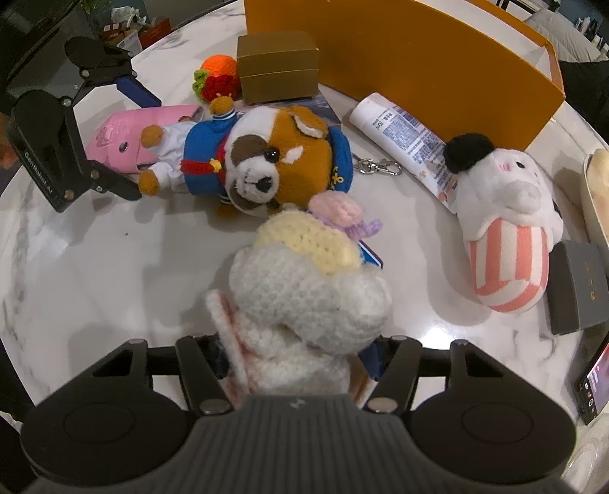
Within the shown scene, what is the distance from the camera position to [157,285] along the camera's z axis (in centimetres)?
17.7

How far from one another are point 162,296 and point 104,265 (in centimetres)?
6.2

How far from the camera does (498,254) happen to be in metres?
0.135

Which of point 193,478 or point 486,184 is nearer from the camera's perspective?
point 193,478

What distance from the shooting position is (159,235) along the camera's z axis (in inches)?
7.43

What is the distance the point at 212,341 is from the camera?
4.06 inches

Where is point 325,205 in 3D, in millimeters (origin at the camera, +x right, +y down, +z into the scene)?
(11, -23, 127)

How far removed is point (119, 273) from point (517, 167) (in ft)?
0.928

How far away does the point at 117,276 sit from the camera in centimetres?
17.8

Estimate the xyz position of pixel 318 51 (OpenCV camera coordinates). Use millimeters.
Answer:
(12, -147, 165)

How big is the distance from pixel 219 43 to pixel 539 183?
383mm

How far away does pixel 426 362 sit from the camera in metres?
0.085

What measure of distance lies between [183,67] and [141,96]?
0.313 feet

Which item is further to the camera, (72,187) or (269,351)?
(72,187)

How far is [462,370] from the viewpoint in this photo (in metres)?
0.065

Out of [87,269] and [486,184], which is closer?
[486,184]

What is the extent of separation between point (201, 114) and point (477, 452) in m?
0.274

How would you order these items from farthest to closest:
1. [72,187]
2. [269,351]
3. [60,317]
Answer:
[60,317], [72,187], [269,351]

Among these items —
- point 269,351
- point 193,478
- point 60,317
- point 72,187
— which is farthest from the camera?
point 60,317

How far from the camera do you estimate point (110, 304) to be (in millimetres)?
171

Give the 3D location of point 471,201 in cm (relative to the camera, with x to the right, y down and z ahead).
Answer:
(11.0, -3.5, 15.8)

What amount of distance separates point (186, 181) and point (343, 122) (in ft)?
0.468

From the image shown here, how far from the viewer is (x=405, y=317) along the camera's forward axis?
0.170 m
